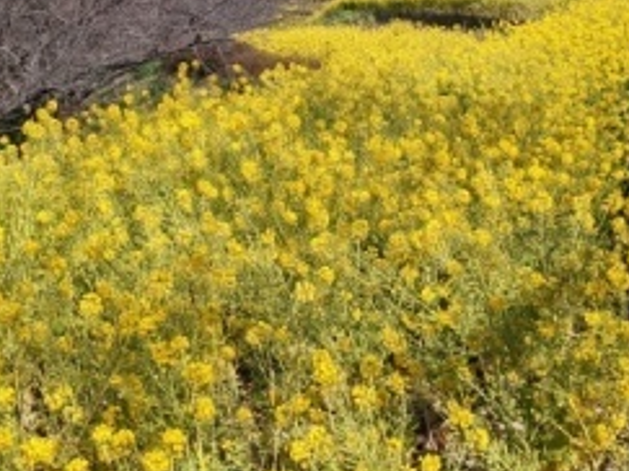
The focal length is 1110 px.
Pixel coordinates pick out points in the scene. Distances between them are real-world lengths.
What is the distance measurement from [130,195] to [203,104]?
2595 millimetres

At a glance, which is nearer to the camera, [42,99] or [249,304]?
[249,304]

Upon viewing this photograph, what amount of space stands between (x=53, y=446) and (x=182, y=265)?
1.37 metres

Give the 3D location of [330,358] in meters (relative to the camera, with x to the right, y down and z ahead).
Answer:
(0.05, 0.36, 3.32)

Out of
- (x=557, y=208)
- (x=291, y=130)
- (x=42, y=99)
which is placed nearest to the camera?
(x=557, y=208)

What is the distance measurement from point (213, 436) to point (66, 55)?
8.11 meters

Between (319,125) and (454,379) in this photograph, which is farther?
(319,125)

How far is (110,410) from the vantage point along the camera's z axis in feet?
10.2

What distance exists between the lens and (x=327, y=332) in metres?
3.71

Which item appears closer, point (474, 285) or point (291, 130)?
point (474, 285)

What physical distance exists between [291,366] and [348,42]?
13409mm

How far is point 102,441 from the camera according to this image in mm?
2716

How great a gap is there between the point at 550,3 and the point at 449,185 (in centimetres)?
1582

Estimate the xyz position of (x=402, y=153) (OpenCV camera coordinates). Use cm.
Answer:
(50, -47, 630)

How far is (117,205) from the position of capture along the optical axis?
5.55 m

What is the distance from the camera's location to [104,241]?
4.20 m

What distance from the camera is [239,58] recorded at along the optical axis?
53.1 ft

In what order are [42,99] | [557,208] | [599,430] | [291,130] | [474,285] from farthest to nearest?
[42,99] → [291,130] → [557,208] → [474,285] → [599,430]

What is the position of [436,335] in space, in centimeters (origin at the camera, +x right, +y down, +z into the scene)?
(42, 34, 389)

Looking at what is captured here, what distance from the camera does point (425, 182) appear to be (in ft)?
17.5

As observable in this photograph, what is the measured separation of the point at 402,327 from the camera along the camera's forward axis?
4.05 m

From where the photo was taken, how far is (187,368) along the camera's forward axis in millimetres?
3026

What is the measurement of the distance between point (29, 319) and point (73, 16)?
25.5 ft
